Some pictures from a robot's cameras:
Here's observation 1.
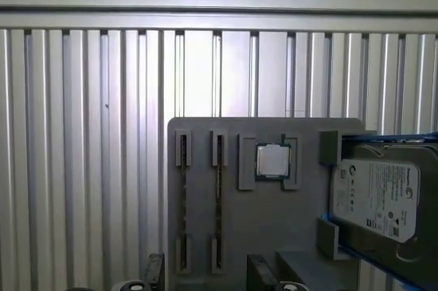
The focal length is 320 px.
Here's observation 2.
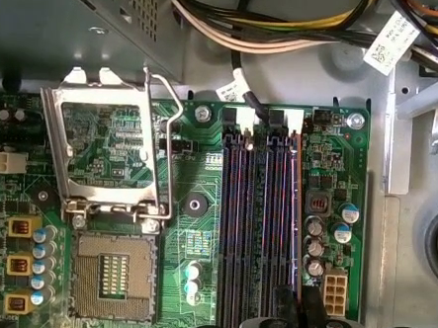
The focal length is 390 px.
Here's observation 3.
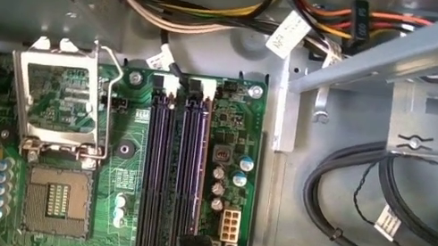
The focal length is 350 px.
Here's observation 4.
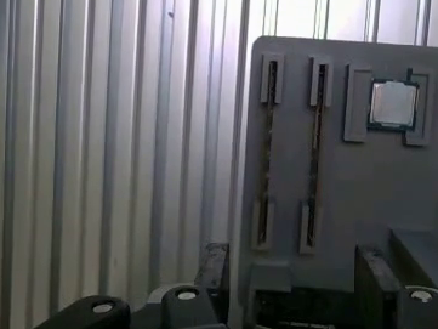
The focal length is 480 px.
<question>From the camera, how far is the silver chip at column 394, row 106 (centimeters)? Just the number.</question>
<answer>35.5</answer>
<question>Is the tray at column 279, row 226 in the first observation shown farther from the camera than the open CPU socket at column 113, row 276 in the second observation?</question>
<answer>Yes</answer>
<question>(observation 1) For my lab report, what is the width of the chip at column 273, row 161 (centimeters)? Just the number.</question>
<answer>3.3</answer>
